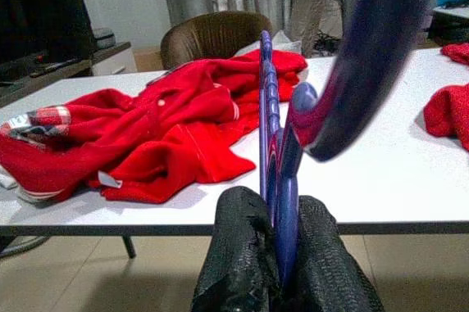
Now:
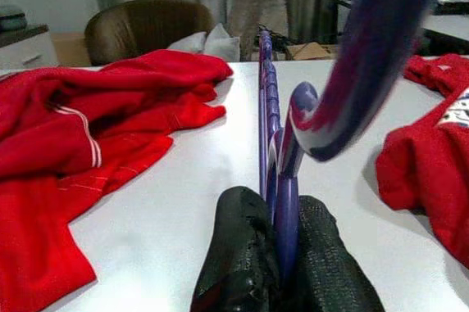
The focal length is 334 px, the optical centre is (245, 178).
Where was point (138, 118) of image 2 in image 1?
[253, 93]
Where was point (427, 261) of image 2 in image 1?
[456, 158]
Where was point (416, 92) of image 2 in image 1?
[461, 70]
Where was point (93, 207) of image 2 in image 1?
[238, 141]
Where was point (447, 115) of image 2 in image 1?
out of view
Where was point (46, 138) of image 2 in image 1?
[214, 98]
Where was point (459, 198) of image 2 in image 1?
out of view
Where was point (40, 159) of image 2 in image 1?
[211, 110]
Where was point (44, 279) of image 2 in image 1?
[231, 165]
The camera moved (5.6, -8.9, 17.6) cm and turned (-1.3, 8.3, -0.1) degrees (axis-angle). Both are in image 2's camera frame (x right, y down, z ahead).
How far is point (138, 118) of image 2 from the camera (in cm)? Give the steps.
In image 1: (253, 93)
Lens distortion: small
Corrected for the turn = (253, 93) rotated by (1.3, -8.3, 0.1) degrees = (204, 84)
Shift in x = 204 - 138 = 66 px
Pixels from centre = 204 - 245 = -41 px
Depth = (focal length × move right - pixels from centre × move ahead) / shift = (334 × 5.6 - (-41) × 17.6) / 66 = (1870.4 - (-721.6)) / 66 = 2592 / 66 = 39.3 cm
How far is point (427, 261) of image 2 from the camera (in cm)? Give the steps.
In image 1: (456, 158)
Lens distortion: small
Corrected for the turn = (456, 158) rotated by (1.3, -8.3, 0.1) degrees = (394, 152)
Shift in y = 152 - 261 = -109 px
Pixels from centre = 152 - 178 = -26 px
Depth = (focal length × move down - pixels from centre × move ahead) / shift = (334 × (-8.9) - (-26) × 17.6) / (-109) = (-2972.6 - (-457.6)) / (-109) = -2515 / (-109) = 23.1 cm
